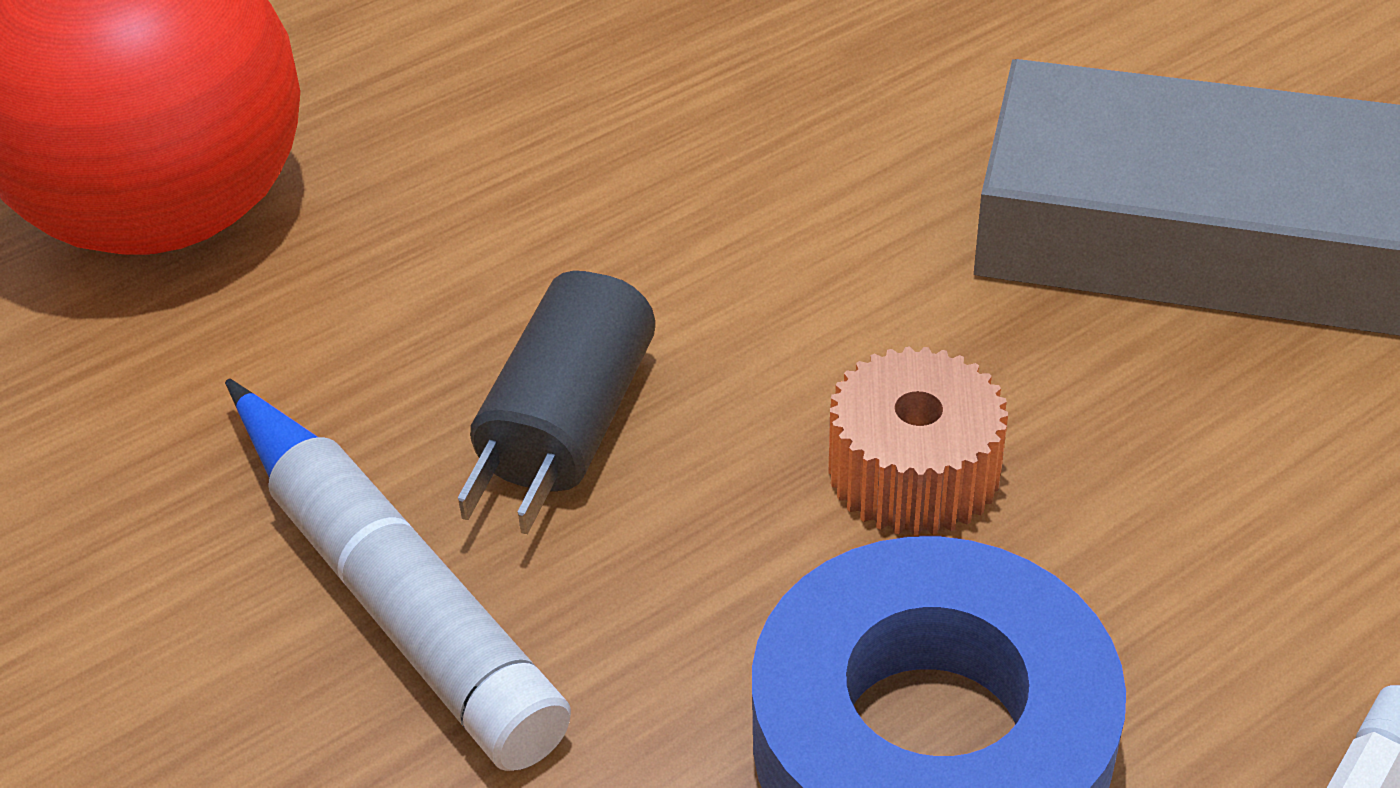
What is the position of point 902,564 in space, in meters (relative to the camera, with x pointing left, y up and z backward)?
(-0.038, -0.032, -0.351)

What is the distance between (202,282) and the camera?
44.1 cm

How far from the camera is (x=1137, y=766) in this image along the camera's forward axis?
342mm

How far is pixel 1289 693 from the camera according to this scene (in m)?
0.352

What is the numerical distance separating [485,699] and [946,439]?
10.4 cm

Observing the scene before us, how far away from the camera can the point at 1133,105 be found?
434 millimetres

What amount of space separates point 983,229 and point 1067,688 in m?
0.127

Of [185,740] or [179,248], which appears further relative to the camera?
[179,248]

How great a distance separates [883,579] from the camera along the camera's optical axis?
0.349 meters

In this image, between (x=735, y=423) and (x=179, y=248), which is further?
(x=179, y=248)

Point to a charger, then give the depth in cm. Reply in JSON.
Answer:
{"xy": [559, 389], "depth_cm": 38.2}

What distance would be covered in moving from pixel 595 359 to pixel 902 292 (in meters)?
0.081

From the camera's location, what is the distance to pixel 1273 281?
41.3 cm

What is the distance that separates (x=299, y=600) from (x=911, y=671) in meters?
0.121

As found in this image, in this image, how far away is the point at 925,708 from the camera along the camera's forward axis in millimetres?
352

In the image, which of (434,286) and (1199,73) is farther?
(1199,73)

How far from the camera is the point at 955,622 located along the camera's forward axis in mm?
346

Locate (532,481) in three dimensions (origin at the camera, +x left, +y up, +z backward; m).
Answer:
(0.034, -0.018, -0.389)
